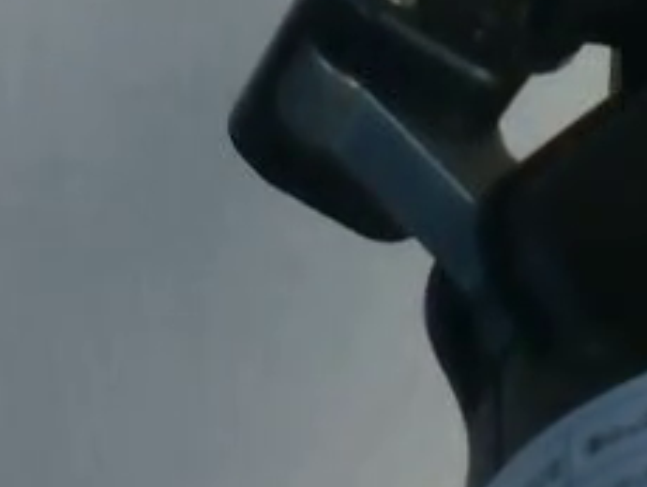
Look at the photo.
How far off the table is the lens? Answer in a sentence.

The lens's height over the table is 38.7 cm.

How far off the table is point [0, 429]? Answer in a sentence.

Point [0, 429] is 0.0 cm above the table.

